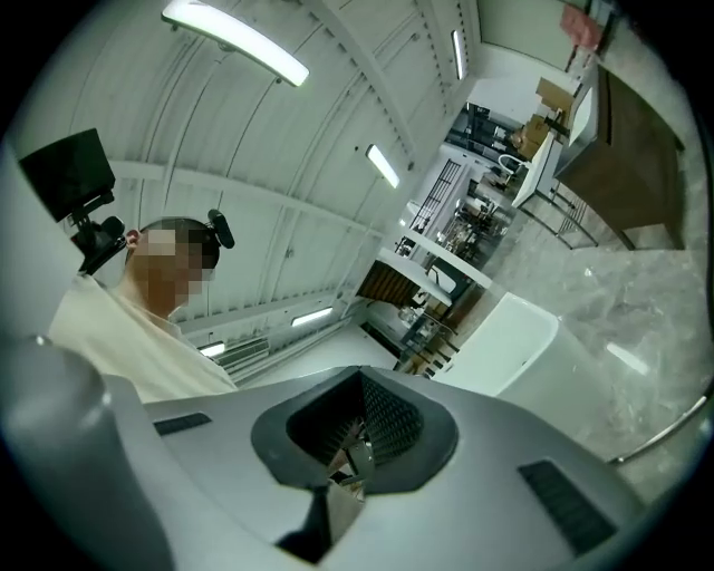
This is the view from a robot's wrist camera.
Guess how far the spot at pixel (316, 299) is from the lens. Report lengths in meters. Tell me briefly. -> Somewhere near 3.43 m.
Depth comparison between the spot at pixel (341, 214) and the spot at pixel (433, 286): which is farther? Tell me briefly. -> The spot at pixel (433, 286) is further away.
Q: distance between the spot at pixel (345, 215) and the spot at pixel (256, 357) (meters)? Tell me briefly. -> Straight line: 3.00 m.
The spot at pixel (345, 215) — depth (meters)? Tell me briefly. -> Maybe 2.81 m.
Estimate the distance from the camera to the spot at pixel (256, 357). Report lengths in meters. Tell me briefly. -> It's about 2.66 m away.
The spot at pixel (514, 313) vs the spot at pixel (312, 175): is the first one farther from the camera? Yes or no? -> No.
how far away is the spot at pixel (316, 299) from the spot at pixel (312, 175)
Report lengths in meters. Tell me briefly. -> roughly 2.31 m
